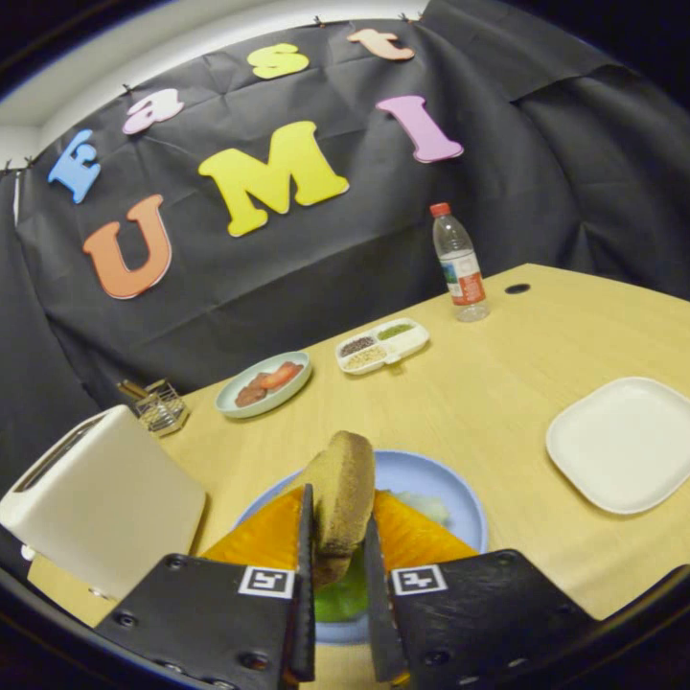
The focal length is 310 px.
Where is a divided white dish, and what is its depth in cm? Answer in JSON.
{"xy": [384, 345], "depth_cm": 54.7}
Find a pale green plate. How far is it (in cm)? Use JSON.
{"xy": [264, 383], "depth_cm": 57.6}
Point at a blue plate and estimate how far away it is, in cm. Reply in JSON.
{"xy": [434, 478], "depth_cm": 21.4}
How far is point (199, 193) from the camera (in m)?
0.72
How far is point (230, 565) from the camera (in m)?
0.06
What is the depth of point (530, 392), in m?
0.28
